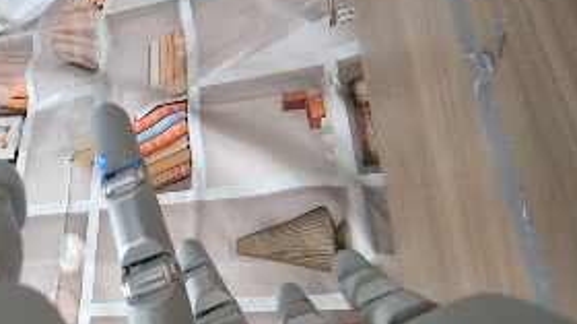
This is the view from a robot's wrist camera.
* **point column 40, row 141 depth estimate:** 70.0 centimetres
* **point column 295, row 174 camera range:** 63.7 centimetres
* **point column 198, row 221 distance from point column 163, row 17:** 36.7 centimetres
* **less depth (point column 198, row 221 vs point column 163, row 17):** Point column 198, row 221
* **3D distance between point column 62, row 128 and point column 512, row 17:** 63.5 centimetres
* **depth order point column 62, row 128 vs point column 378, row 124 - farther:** Point column 62, row 128
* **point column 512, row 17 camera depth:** 29.1 centimetres
